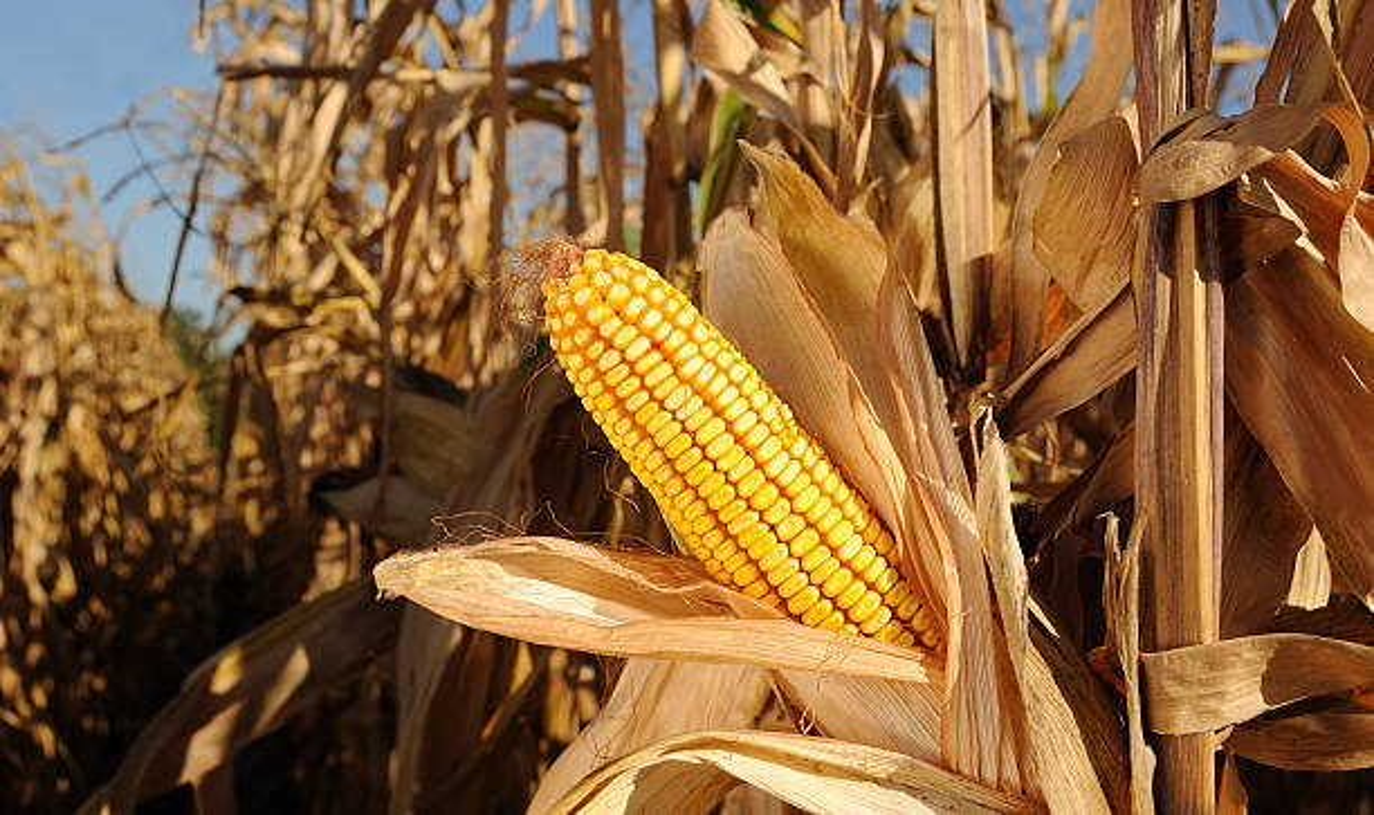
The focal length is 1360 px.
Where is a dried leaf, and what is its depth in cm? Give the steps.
Pixel: (627, 609)
Endpoints: (380, 564), (937, 667)
Size in the image = √((937 - 380)² + (667 - 564)²) = 566 px
Physical size ≈ 17.8 cm
Distance = focal length · physical size / size in the image = 1360 · 17.8 / 566 = 42.8 cm
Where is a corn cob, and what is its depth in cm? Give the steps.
Pixel: (724, 452)
Endpoints: (562, 277), (926, 645)
Size in the image = √((926 - 562)² + (645 - 277)²) = 518 px
Physical size ≈ 16.6 cm
Distance = focal length · physical size / size in the image = 1360 · 16.6 / 518 = 43.6 cm
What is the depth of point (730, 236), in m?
0.485
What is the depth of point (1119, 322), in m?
0.467
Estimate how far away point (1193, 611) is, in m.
0.406
